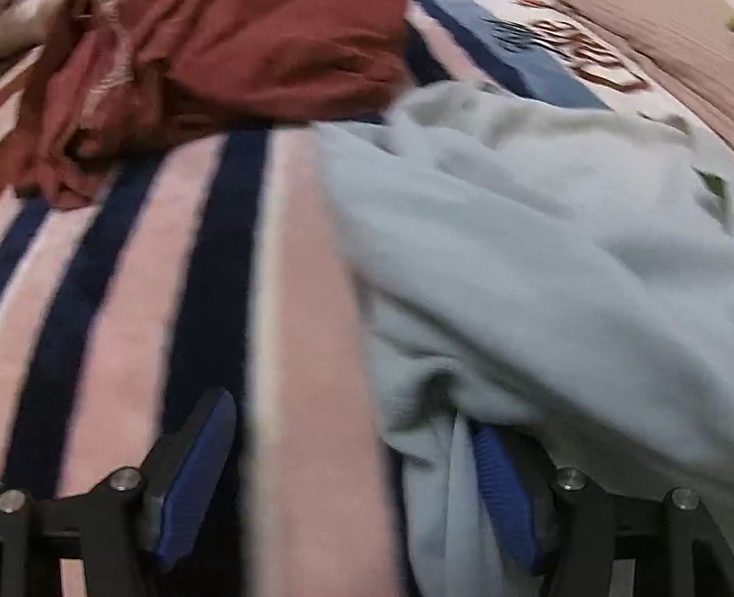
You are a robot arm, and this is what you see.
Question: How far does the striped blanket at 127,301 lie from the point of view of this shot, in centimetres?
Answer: 15.7 cm from the camera.

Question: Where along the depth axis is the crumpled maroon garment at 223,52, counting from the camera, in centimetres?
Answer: I'd say 22.7 cm.

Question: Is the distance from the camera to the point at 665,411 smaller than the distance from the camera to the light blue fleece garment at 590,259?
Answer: Yes.

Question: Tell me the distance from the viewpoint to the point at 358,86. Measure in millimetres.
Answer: Roughly 254 mm from the viewpoint.

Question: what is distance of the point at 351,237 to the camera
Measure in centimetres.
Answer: The depth is 12.9 cm.

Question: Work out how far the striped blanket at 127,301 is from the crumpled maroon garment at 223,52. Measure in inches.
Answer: Roughly 6.9 in.

